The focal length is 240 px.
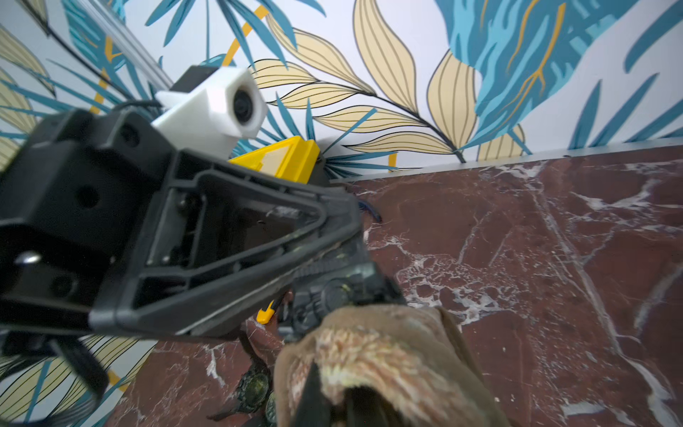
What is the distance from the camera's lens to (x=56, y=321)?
74mm

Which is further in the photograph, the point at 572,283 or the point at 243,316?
the point at 572,283

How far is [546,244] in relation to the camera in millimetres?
333

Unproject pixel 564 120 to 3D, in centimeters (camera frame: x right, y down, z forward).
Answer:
(38.5, -14.0, 40.2)

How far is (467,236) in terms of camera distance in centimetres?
39.3

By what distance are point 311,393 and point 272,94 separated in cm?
60.2

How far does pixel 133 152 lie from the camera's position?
0.277 ft

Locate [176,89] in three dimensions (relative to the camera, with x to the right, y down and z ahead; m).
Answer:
(-0.093, -0.066, 0.140)

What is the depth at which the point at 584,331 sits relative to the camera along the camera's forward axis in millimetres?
264

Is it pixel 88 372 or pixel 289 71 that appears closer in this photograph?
pixel 88 372

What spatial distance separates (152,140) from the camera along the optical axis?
0.093 m

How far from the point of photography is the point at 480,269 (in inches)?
13.87

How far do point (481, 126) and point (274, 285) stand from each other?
50.2cm

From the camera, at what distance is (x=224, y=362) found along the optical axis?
1.490 ft

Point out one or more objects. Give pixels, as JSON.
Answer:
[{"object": "tan fluffy cloth", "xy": [388, 354]}]

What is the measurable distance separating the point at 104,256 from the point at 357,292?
85mm

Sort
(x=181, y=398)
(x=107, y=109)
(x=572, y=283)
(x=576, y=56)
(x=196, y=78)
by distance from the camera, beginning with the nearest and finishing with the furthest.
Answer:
(x=196, y=78), (x=572, y=283), (x=576, y=56), (x=181, y=398), (x=107, y=109)

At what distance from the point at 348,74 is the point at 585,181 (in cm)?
42.5
